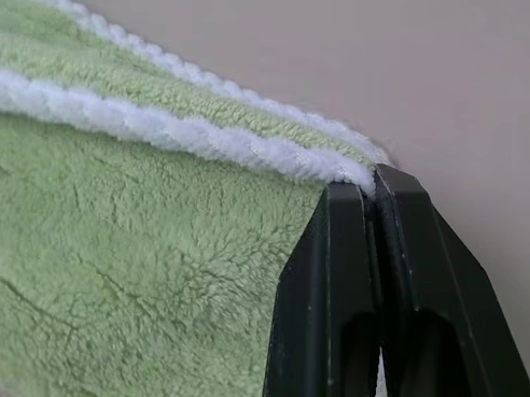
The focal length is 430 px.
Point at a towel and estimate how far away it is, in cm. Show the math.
Pixel: (153, 190)
Edges: (8, 389), (181, 59)
Size in the image = √((181 - 8)² + (389 - 59)²) = 373 px
Actual size ≈ 9.0 cm
Depth = focal length · actual size / size in the image = 430 · 9.0 / 373 = 10.4 cm
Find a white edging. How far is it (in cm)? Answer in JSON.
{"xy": [43, 100], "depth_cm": 10.1}
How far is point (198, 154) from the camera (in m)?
0.10
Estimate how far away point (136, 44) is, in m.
0.13
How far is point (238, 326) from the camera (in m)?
0.09
